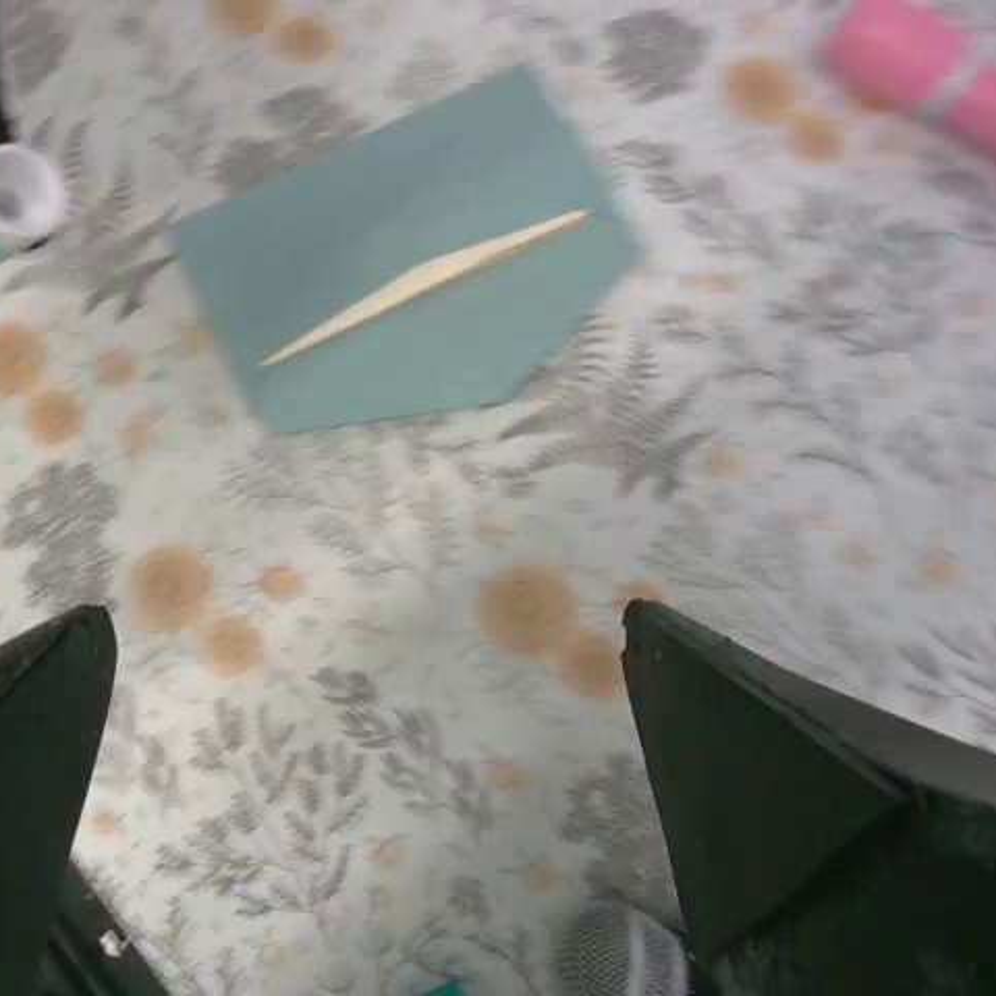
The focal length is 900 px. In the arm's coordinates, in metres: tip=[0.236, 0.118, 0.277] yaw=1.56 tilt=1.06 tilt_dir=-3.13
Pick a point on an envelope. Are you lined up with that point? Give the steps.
Envelope: at (407, 250)
Going straight down, the gripper lands at: (399, 658)
Offset right in the picture ~ 0.006 m
Offset up in the picture ~ 0.210 m
Picture right, in the arm's axes = (cos(yaw), sin(yaw)) = (cos(1.56), sin(1.56)) = (0.011, 1.000)
Picture up, in the arm's axes = (-sin(yaw), cos(yaw)) = (-1.000, 0.011)
Move = offset right * picture right + offset up * picture up = 0.006 * (0.011, 1.000) + 0.210 * (-1.000, 0.011) = (-0.210, 0.008) m
New position = tip + move = (0.236, 0.118) + (-0.210, 0.008) = (0.026, 0.126) m
Length of the move = sqrt((-0.210)**2 + 0.008**2) = 0.210 m
Lined up (within 0.02 m)? 0.210 >= 0.02, so no
